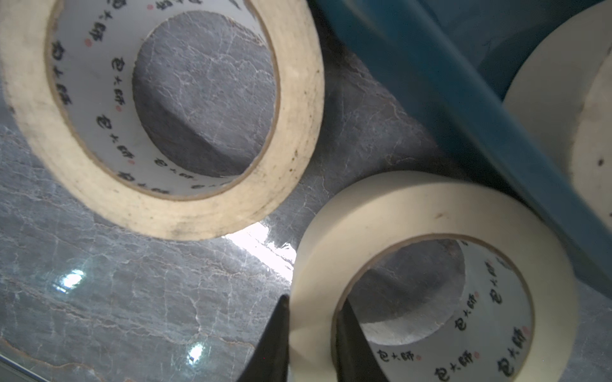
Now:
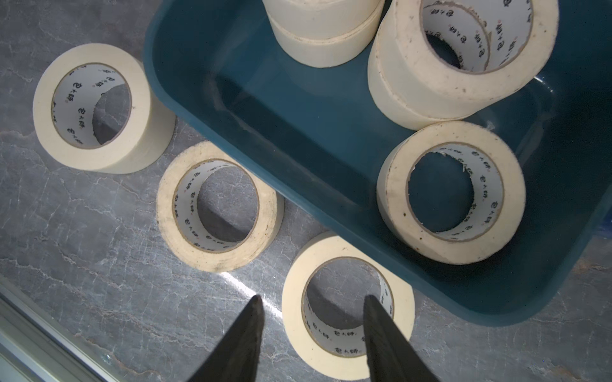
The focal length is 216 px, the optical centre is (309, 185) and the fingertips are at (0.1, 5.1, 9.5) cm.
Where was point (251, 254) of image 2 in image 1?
[254, 210]
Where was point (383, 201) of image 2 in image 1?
[563, 129]
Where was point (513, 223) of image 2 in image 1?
out of view
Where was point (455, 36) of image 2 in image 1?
out of view
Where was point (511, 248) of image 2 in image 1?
out of view
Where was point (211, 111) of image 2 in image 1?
out of view
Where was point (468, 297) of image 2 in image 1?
out of view
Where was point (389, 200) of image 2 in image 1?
[580, 125]
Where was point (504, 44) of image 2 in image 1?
out of view
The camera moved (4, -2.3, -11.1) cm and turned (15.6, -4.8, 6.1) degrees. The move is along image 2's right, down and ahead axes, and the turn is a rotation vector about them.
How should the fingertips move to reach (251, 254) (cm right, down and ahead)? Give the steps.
Match in image 1: (254, 210)
Lens distortion: small
With the camera's turn undone = (254, 210) rotated by (-15.6, 4.8, -6.1) degrees = (276, 277)
Disparity in x = 276 - 251 = 25 px
Pixels from centre = 276 - 309 = -33 px
Depth = (focal length * move right - pixels from centre * move ahead) / disparity = (216 * 4 - (-33) * (-11.1)) / 25 = (864 - 366.3) / 25 = 497.7 / 25 = 19.9 cm
Right of the camera ~ -5.5 cm
Down from the camera ~ 5.9 cm
Offset = (right, down, depth) - fingertips = (-5.5, 5.9, 19.9) - (0.1, 5.1, 9.5) = (-5.6, 0.8, 10.4) cm
Between the fingers? no
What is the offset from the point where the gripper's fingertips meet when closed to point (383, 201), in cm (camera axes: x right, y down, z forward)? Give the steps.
Match in image 1: (563, 129)
Lens distortion: small
With the camera's turn undone = (563, 129) rotated by (-15.6, 4.8, -6.1) degrees = (590, 157)
Disparity in x = 590 - 383 = 207 px
Pixels from centre = 590 - 309 = 281 px
Depth = (focal length * move right - pixels from centre * move ahead) / disparity = (216 * 4 - 281 * (-11.1)) / 207 = (864 - (-3119.1)) / 207 = 3983.1 / 207 = 19.2 cm
Right of the camera = (x - centre x) * depth / focal length = (383 - 309) * 19.2 / 216 = 6.6 cm
Down from the camera = (y - centre y) * depth / focal length = (201 - 185) * 19.2 / 216 = 1.4 cm
Offset = (right, down, depth) - fingertips = (6.6, 1.4, 19.2) - (0.1, 5.1, 9.5) = (6.5, -3.7, 9.7) cm
Between the fingers? no
